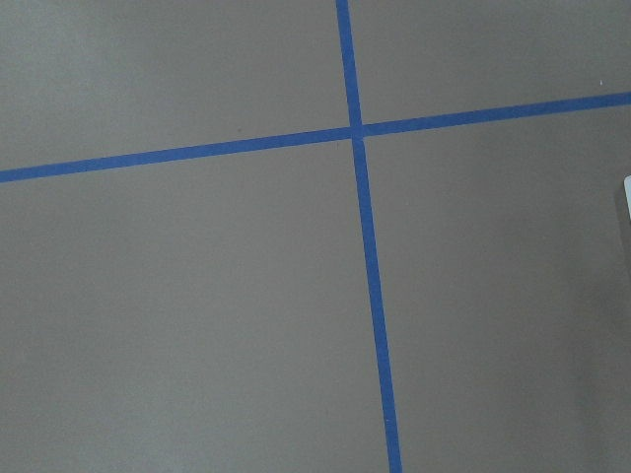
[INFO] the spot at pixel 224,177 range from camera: 386 millimetres
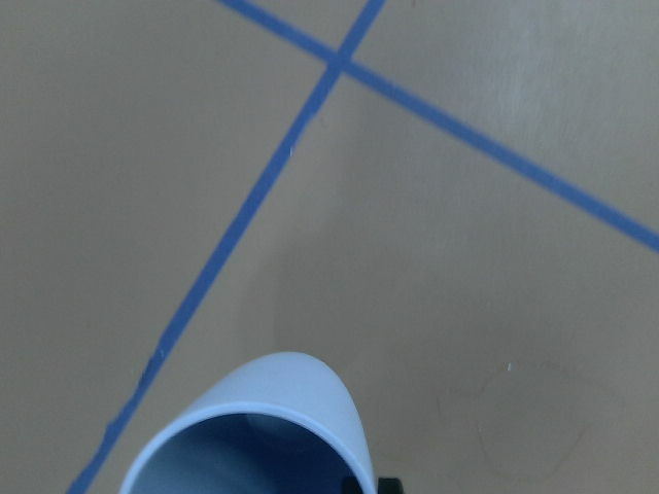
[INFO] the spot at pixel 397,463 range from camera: 280 millimetres
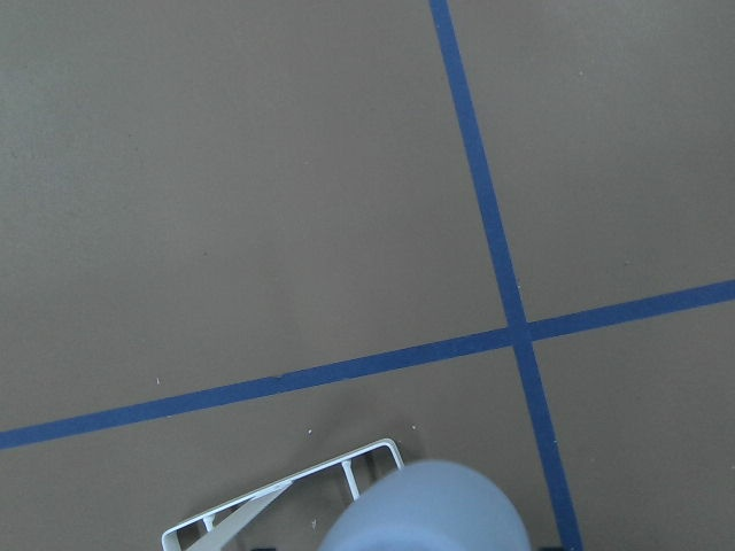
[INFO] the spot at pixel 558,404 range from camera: 280 millimetres
